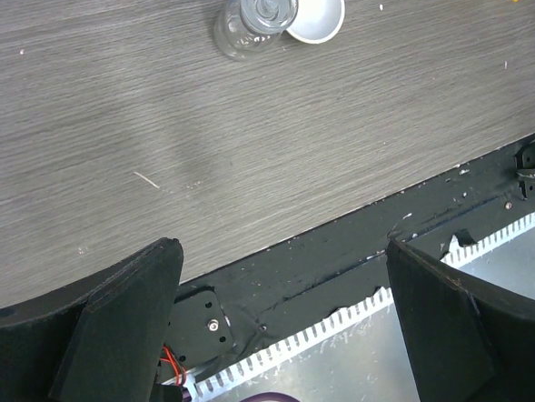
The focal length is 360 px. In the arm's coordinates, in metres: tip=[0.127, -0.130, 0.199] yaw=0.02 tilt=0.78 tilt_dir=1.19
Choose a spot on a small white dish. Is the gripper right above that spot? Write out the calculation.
Small white dish: pixel (320, 16)
Where the gripper would land: (211, 186)
Offset right in the picture ~ 0.098 m
Offset up in the picture ~ 0.150 m
Picture right, in the arm's axes = (cos(yaw), sin(yaw)) = (cos(0.02), sin(0.02)) = (1.000, 0.020)
Picture up, in the arm's axes = (-sin(yaw), cos(yaw)) = (-0.020, 1.000)
Move = offset right * picture right + offset up * picture up = 0.098 * (1.000, 0.020) + 0.150 * (-0.020, 1.000) = (0.095, 0.152) m
Target = tip + move = (0.127, -0.130) + (0.095, 0.152) = (0.222, 0.022) m
Distance to move = sqrt(0.095**2 + 0.152**2) = 0.179 m
Lined up (within 0.02 m)? 0.179 >= 0.02, so no
